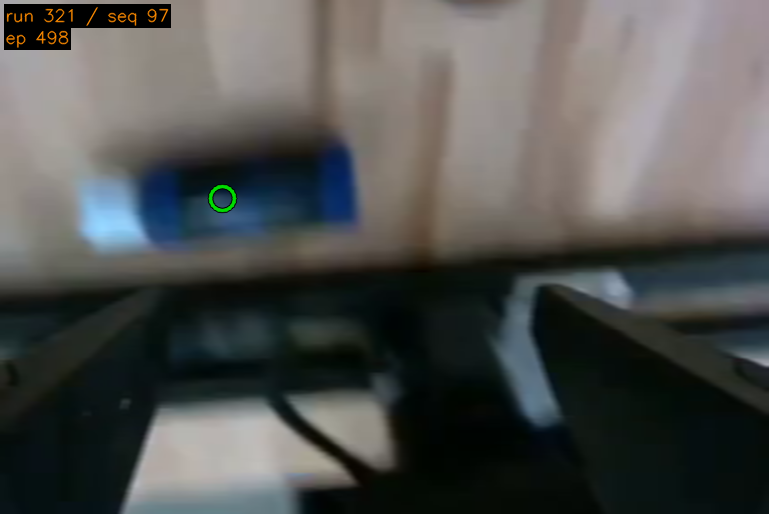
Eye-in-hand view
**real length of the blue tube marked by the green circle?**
3.0 inches.

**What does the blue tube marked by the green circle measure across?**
1.2 inches.

